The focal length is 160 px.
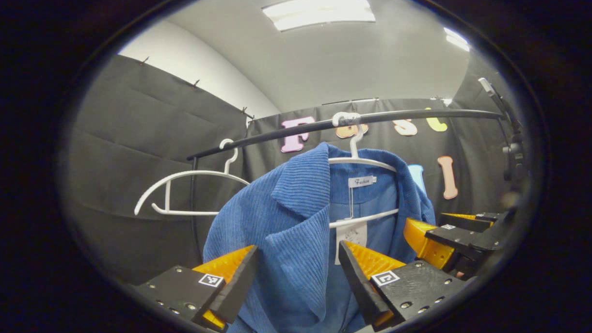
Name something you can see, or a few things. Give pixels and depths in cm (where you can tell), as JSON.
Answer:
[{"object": "black rail", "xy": [410, 115], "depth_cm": 20.8}, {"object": "white hanger", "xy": [360, 161]}]

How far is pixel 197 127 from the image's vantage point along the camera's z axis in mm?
959

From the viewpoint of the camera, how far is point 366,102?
3.589ft

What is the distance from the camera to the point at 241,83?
1981mm

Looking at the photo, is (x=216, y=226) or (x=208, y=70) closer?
(x=216, y=226)

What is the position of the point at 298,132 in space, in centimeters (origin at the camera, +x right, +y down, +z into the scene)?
(0.6, -7.4, 28.7)

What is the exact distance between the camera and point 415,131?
0.825 m

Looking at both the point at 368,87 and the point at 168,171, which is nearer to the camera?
the point at 168,171

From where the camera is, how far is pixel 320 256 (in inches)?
4.93

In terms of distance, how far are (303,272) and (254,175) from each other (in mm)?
1077

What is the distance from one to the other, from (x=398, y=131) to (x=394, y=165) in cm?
89.1

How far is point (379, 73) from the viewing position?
178.8 cm

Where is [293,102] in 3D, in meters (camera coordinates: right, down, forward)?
(-0.056, -1.460, 2.871)

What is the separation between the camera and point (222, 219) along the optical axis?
142 mm

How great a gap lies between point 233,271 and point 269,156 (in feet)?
3.660

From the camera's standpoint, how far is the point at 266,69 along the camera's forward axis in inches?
78.46

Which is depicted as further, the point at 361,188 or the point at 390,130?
the point at 390,130

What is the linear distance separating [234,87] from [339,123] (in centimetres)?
219.2
